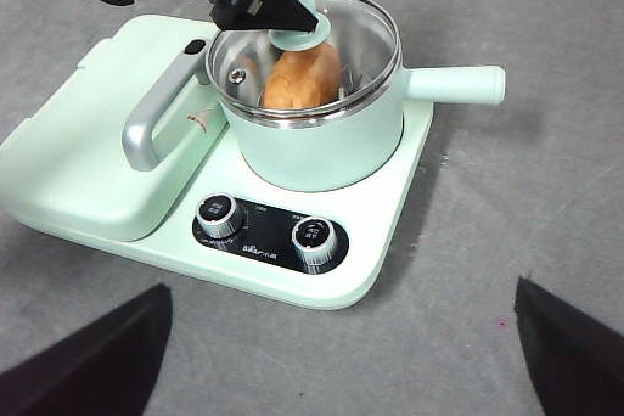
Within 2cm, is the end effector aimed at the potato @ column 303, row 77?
no
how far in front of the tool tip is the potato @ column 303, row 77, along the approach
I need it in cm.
32.8cm
